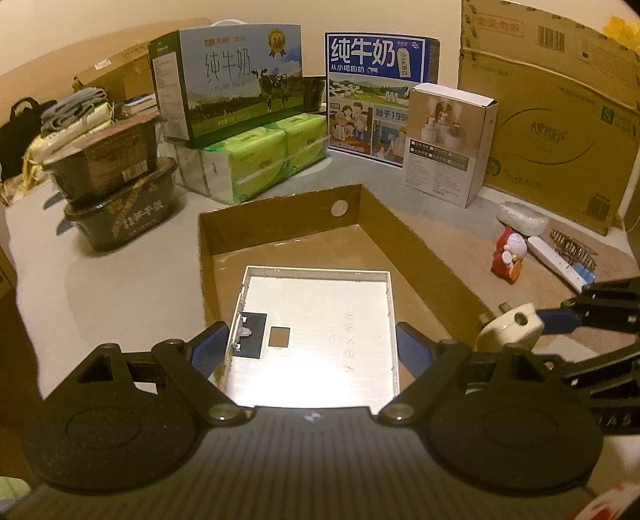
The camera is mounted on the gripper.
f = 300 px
| true distance the spot at pixel x=422, y=63 to the carton seen at x=280, y=212 | 15.1 inches |
| farther from lens, the carton seen at x=280, y=212 or the spot at pixel x=262, y=311 | The carton seen at x=280, y=212 |
| the spot at pixel x=511, y=127 depth value | 17.1 inches |
| lens-to-spot at pixel x=422, y=63 distance | 17.0 inches |
| depth of the spot at pixel x=193, y=189 | 20.1 inches |
| straight-line distance the spot at pixel x=262, y=311 to the spot at pixel x=511, y=127 | 21.9 inches |
